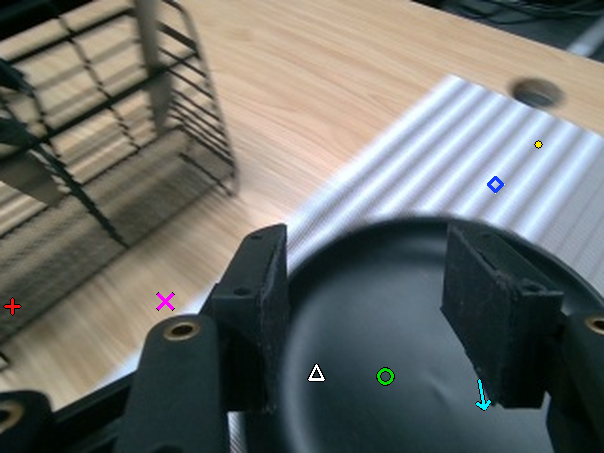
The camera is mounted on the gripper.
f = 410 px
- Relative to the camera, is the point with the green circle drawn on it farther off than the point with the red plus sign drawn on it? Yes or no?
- no
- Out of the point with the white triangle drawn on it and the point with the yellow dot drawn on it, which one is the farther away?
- the point with the yellow dot drawn on it
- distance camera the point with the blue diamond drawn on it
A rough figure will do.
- 312 millimetres
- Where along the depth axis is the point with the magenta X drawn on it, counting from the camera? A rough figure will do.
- 283 millimetres
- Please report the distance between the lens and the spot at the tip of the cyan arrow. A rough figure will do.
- 213 millimetres
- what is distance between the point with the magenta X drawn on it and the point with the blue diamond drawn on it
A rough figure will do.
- 259 millimetres
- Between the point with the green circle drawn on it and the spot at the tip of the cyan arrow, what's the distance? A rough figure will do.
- 54 millimetres
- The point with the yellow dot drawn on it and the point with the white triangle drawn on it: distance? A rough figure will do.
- 266 millimetres
